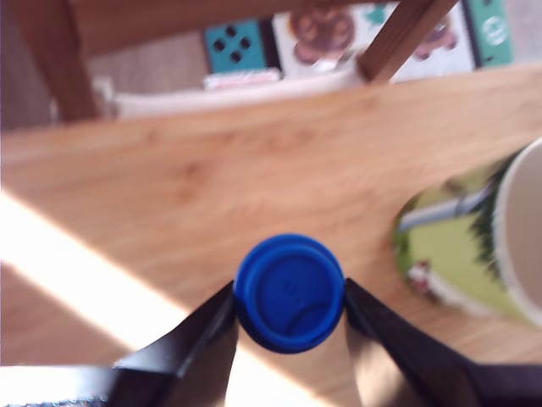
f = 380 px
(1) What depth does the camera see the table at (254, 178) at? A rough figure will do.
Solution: The range from the camera to the table at (254, 178) is 21 cm.
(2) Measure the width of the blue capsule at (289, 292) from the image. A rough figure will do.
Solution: Measured across, the blue capsule at (289, 292) comes to 3 cm.
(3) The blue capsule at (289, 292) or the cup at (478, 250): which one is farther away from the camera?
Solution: Of the pair the blue capsule at (289, 292) and the cup at (478, 250), the one farther out is the cup.
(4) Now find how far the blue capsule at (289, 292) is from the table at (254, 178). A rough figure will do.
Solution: The estimated distance from the blue capsule at (289, 292) to the table at (254, 178) is 10 cm.
